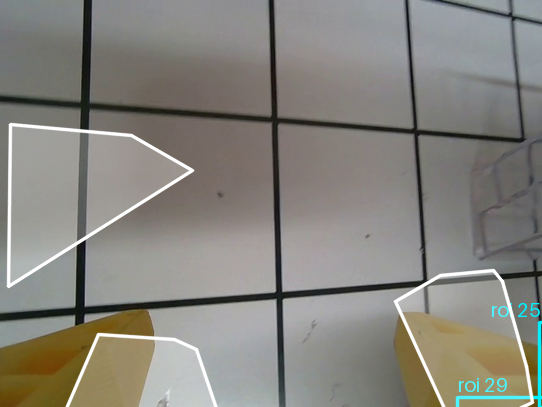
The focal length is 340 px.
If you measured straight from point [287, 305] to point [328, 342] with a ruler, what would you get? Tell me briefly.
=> Straight line: 3.4 centimetres.
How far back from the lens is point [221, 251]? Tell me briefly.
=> Looks like 17.9 centimetres.
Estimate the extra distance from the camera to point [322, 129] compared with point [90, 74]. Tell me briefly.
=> 3.6 centimetres farther.
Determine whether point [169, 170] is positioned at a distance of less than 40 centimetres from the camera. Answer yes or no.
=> Yes
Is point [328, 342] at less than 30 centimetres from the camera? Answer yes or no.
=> Yes
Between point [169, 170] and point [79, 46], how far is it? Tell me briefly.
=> Best guess: 7.7 centimetres.
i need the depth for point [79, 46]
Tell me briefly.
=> 16.8 centimetres from the camera.
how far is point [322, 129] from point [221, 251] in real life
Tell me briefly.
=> Estimated: 9.5 centimetres.
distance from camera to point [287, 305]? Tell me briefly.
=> That's 18.7 centimetres.
